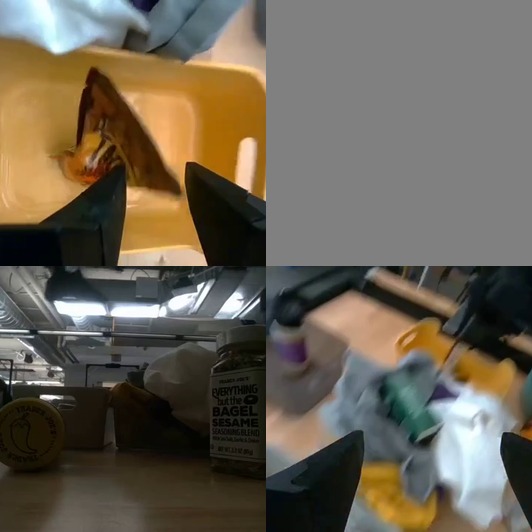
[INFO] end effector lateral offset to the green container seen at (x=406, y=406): 0.9 centimeters left.
